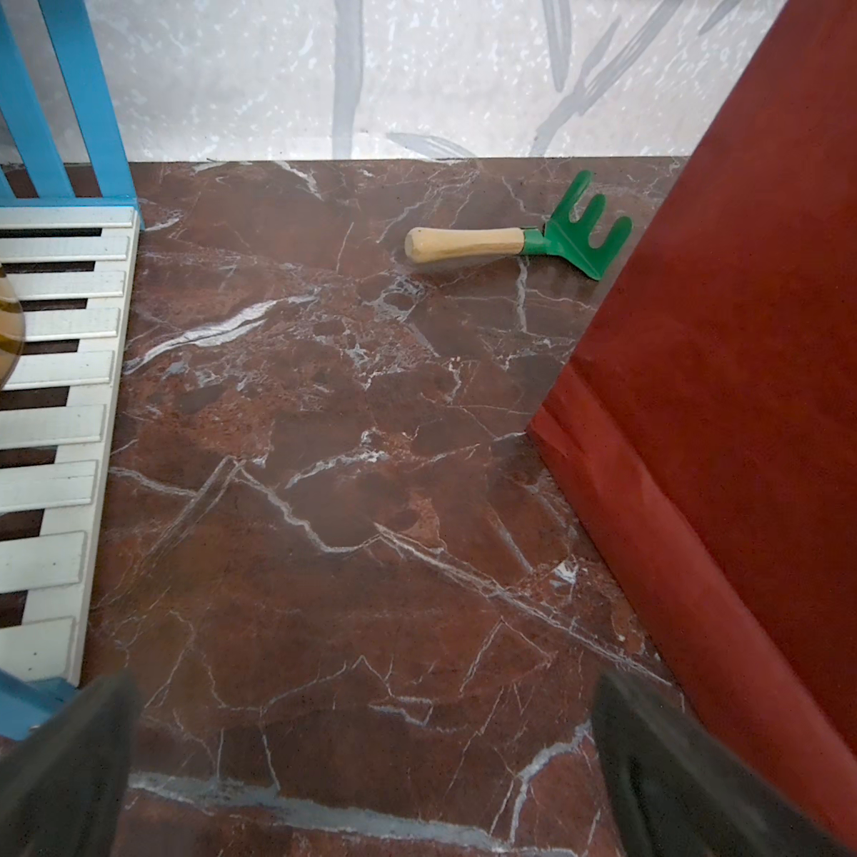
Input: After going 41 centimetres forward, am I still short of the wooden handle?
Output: No.
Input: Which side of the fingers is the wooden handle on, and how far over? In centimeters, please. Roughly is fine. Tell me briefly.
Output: Probably 5 centimetres right.
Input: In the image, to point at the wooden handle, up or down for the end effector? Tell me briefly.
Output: Should be up.
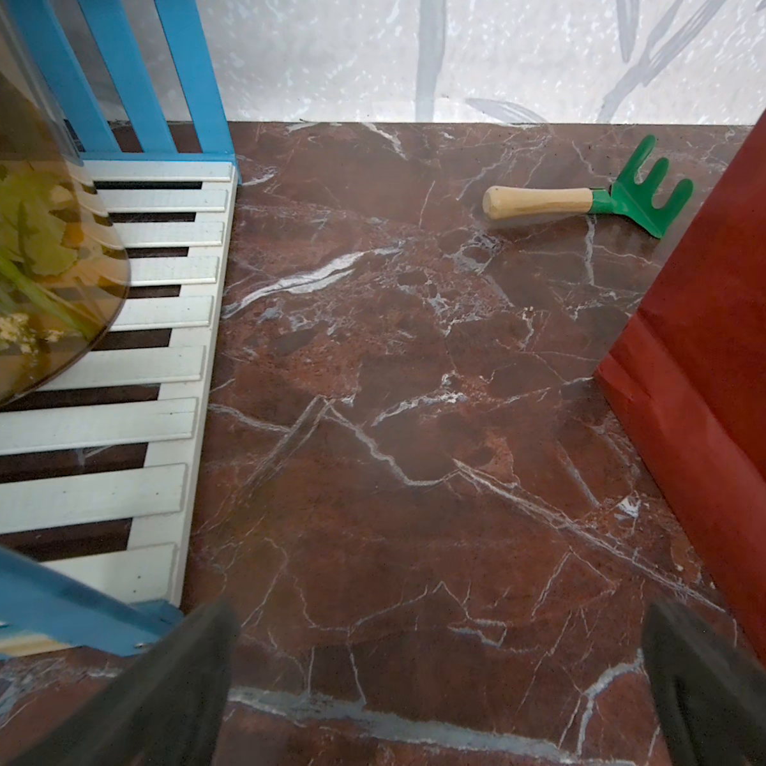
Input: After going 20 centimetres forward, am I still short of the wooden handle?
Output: Yes.
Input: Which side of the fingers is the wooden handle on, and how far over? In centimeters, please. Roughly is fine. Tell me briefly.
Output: Probably 5 centimetres right.
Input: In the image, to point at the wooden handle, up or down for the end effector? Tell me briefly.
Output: Should be up.
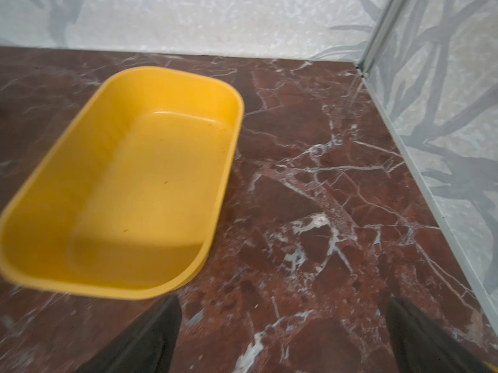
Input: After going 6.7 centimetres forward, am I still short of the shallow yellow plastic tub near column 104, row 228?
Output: Yes.
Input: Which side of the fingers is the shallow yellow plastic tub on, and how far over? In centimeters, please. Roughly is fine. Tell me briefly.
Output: Probably 19 centimetres left.
